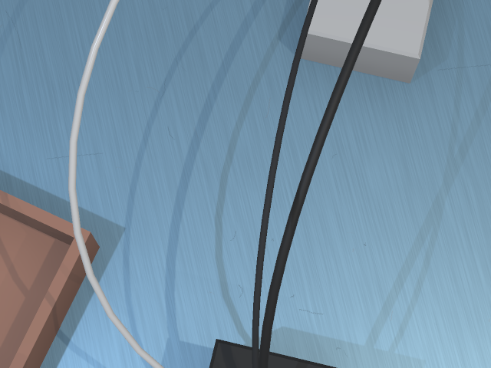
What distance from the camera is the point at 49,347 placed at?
0.879 meters

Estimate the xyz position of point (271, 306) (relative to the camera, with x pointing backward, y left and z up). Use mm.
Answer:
(-686, -13, -62)

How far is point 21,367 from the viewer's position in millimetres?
822

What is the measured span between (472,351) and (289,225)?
0.263 meters

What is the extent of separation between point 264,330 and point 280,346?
7.49 inches

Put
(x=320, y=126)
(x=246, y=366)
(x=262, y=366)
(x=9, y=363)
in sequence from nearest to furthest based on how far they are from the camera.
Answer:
(x=320, y=126) < (x=262, y=366) < (x=246, y=366) < (x=9, y=363)

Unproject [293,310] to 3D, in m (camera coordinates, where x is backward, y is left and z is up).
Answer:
(-0.886, -0.032, -0.083)

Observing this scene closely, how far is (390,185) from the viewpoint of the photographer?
905 millimetres

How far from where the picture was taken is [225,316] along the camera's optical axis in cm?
88.5

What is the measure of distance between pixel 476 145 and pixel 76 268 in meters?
0.282

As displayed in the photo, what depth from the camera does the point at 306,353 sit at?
0.880 metres

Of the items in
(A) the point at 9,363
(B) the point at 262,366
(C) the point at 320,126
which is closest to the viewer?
(C) the point at 320,126

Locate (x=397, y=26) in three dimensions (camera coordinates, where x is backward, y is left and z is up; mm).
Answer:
(-868, -98, 102)

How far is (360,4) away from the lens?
87.1cm

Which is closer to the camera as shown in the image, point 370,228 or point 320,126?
point 320,126

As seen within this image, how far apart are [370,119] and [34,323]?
266 millimetres

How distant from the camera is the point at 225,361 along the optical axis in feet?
2.527

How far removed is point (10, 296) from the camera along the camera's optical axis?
2.903 ft

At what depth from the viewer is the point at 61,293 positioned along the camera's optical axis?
0.838 metres

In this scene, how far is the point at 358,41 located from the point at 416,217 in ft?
0.851

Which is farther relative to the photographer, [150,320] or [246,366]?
[150,320]

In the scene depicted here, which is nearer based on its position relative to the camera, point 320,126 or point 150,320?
point 320,126

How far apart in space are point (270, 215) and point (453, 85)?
0.155 metres
